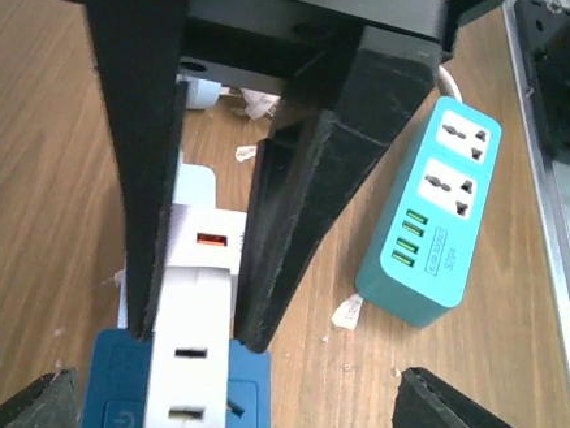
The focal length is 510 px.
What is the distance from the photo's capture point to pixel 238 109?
34.3 centimetres

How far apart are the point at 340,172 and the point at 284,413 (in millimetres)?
175

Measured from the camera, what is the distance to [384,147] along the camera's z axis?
0.360 ft

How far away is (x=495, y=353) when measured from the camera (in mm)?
303

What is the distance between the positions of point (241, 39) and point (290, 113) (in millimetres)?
25

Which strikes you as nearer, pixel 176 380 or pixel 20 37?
pixel 176 380

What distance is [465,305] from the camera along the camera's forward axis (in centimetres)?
31.5

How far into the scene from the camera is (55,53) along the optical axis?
32.4 centimetres

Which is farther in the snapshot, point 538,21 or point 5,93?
point 538,21

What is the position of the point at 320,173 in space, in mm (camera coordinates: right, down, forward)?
(7, -9, 109)

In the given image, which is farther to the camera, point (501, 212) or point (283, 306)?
point (501, 212)

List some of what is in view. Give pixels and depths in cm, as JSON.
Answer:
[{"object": "blue socket", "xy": [115, 422], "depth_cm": 14.7}, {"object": "plug", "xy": [189, 358], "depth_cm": 12.6}]

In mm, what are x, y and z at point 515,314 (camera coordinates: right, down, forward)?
(139, 61, 322)

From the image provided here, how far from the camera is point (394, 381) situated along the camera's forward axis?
27.5 cm

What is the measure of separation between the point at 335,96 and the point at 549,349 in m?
0.28

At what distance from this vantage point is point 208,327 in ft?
0.43

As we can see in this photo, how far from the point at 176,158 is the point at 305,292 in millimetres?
193

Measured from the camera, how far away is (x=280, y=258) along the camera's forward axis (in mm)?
116
